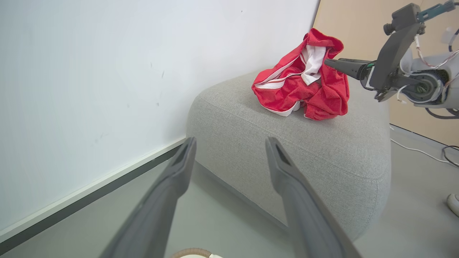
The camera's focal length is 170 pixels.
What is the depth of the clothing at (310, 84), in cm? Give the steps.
Physical size ≈ 18.6 cm
Endpoints: (285, 55), (337, 115)
Apparent size = √((337 − 285)² + (115 − 55)²) = 79 px
Depth = focal length × physical size / apparent size = 170 × 18.6 / 79 = 40.0 cm
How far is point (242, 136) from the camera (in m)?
0.434
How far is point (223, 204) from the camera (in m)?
0.587
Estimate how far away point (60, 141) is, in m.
0.396
